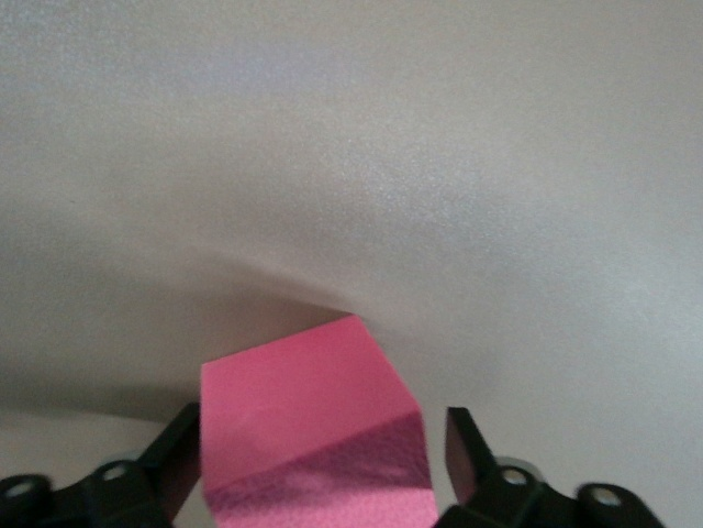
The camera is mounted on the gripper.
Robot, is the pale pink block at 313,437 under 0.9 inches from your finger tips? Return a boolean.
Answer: False
